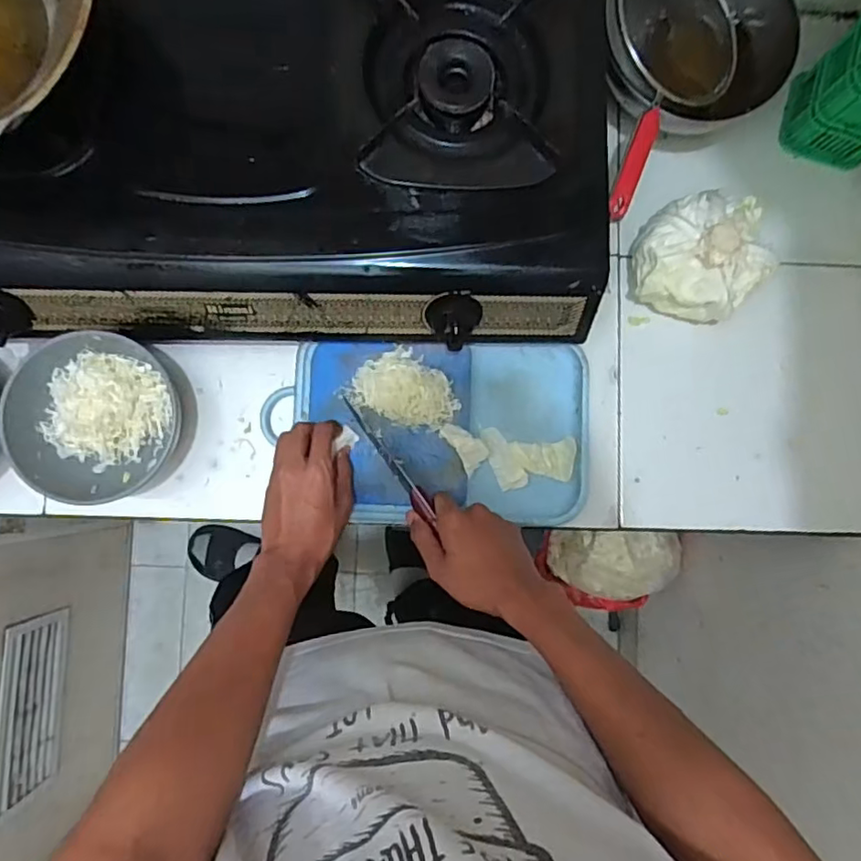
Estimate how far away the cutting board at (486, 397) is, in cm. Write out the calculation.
Edges: (292, 417), (586, 421)
True span ≈ 30.9 cm
Apparent span = √((586 - 292)² + (421 - 417)²) = 294 px
Focal length ≈ 610 px
Distance = focal length · true span / apparent span = 610 · 30.9 / 294 = 64.1 cm
